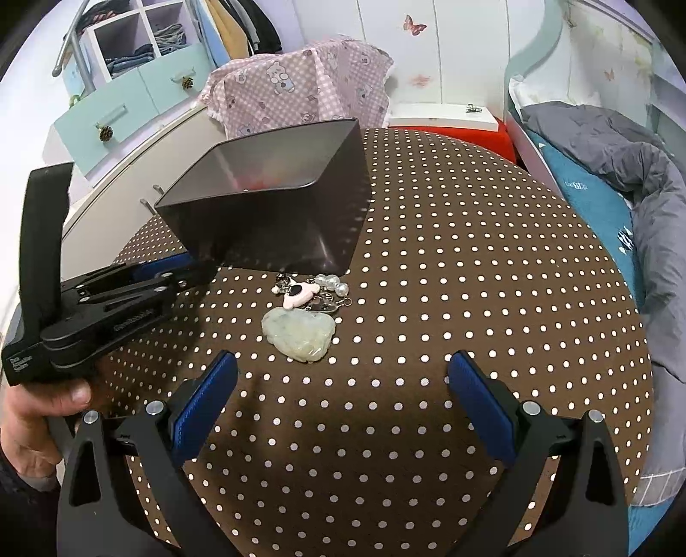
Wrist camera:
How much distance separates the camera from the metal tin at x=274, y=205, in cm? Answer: 13 centimeters
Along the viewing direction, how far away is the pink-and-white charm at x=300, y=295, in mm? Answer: 152 millimeters
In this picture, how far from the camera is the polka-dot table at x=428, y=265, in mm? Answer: 157 millimeters
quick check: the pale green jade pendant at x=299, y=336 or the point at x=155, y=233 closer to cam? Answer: The pale green jade pendant at x=299, y=336
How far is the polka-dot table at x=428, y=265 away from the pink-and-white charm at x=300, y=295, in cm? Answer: 8 centimeters
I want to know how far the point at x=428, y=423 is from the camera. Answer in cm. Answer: 10 centimeters
